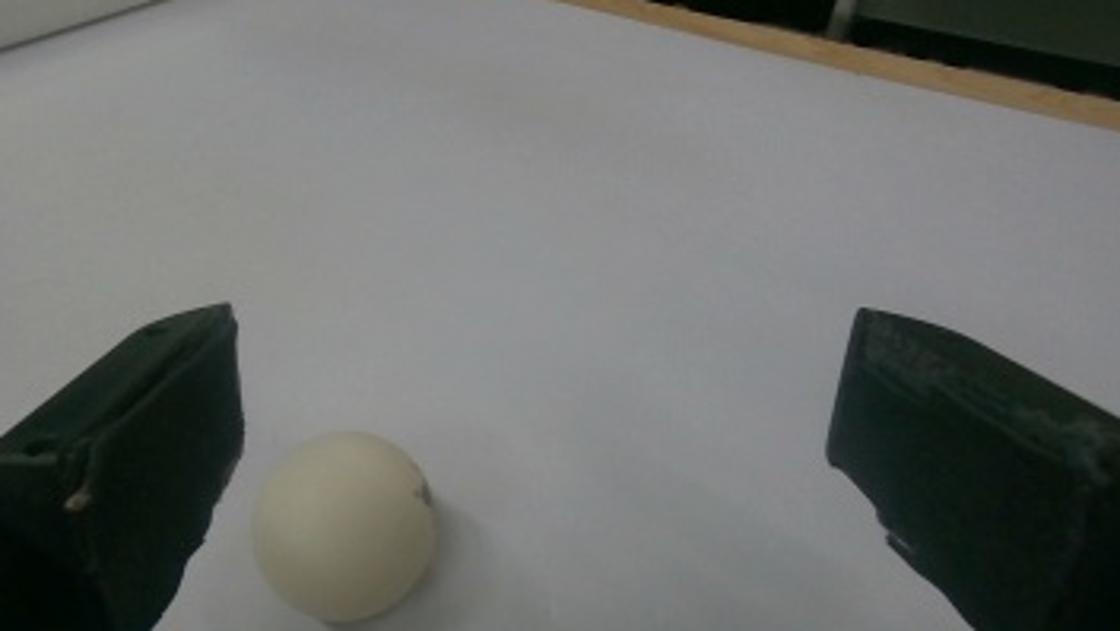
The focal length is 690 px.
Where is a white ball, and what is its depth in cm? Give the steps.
Pixel: (341, 518)
Edge pixels: (279, 592), (411, 460)
Span in the image = √((411 − 279)² + (592 − 460)²) = 187 px
True span ≈ 3.9 cm
Depth = focal length × true span / span in the image = 690 × 3.9 / 187 = 14.4 cm
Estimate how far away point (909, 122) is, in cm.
35.0
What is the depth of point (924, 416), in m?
0.075
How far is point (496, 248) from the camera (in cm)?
26.8
